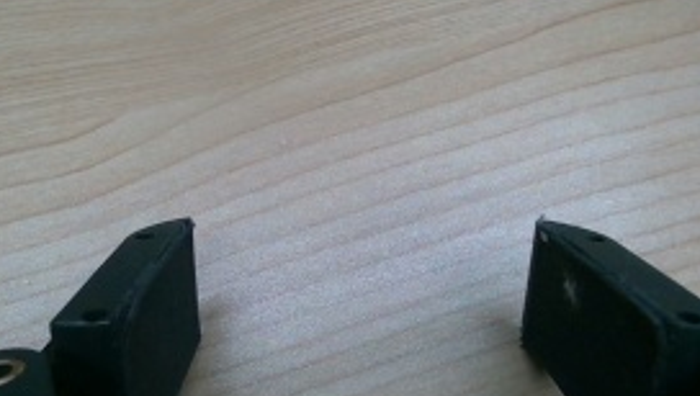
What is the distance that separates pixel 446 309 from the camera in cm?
11.4

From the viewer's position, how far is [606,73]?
0.15m

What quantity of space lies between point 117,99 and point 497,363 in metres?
0.11

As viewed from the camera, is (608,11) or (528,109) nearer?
(528,109)

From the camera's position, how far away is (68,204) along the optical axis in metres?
0.12

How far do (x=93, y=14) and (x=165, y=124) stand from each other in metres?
0.05

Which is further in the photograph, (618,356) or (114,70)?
(114,70)

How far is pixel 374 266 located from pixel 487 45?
0.238 feet

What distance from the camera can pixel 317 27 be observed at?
154mm

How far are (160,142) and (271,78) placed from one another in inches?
1.29

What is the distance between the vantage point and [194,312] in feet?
0.29

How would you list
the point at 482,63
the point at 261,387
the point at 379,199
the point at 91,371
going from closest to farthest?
the point at 91,371
the point at 261,387
the point at 379,199
the point at 482,63

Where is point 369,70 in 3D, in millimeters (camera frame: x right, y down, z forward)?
(5, -33, 147)

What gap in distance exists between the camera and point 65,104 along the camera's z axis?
0.14 m

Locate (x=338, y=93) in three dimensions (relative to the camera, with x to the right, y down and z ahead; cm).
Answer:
(-0.3, -2.6, 14.2)

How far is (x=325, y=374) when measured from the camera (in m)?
0.11

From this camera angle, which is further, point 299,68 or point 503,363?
point 299,68

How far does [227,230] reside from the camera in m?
0.12

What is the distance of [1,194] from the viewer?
0.396 ft

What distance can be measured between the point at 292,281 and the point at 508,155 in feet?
0.20

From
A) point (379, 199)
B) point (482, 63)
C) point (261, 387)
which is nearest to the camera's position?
point (261, 387)

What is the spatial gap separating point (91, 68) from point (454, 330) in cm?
11.0

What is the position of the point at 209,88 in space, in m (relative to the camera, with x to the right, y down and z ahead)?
(-0.036, -0.027, 0.140)
